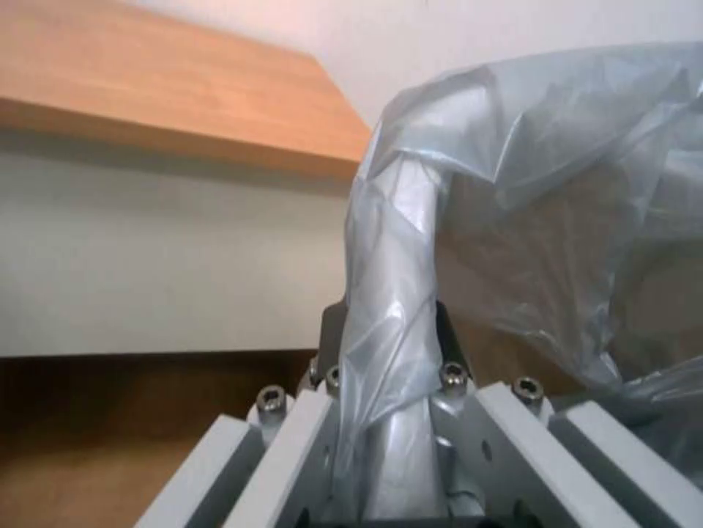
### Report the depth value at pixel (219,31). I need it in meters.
Around 0.473 meters.

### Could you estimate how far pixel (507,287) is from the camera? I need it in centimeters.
Its depth is about 18.5 centimeters.

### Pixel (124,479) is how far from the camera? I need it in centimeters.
Depth: 44.1 centimeters.

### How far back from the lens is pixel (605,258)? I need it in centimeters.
I'd say 16.5 centimeters.

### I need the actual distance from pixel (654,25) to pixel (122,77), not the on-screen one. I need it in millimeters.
They're about 962 millimeters apart.

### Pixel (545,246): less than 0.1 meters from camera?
no

